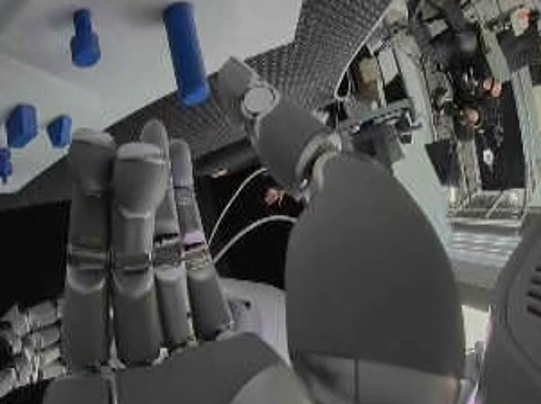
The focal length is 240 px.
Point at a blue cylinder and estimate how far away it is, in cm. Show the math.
Position in the image: (180, 22)
Edge pixels: (176, 2), (196, 103)
Apparent span = √((196 - 176)² + (103 - 2)²) = 103 px
Actual span ≈ 4.6 cm
Depth = focal length · actual span / apparent span = 240 · 4.6 / 103 = 10.7 cm
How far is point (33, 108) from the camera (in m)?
0.12
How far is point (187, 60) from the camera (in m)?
0.11
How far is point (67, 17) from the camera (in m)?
0.08
